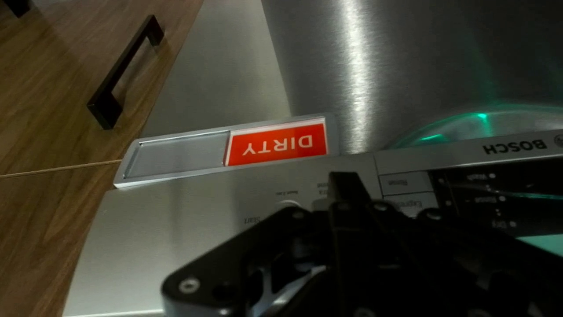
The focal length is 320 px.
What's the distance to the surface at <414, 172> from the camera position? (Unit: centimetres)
Roughly 19.9 centimetres from the viewpoint.
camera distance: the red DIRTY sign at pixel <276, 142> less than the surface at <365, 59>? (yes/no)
yes
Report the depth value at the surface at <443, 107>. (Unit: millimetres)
Its depth is about 255 millimetres.
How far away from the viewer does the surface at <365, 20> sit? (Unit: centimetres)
The depth is 37.9 centimetres.
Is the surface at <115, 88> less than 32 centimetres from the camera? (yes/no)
no
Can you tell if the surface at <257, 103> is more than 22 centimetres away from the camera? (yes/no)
yes
